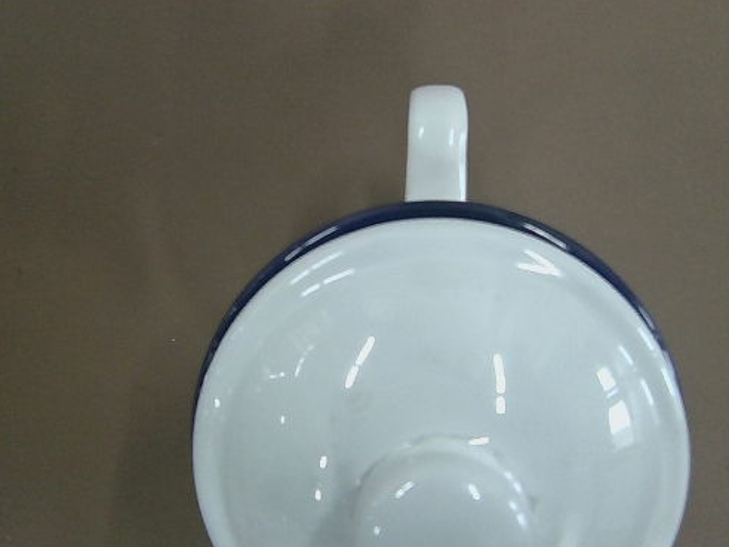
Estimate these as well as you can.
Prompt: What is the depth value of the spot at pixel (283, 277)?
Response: 5.3 in.

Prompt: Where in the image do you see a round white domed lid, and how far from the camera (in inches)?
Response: (443, 414), 5.0 in

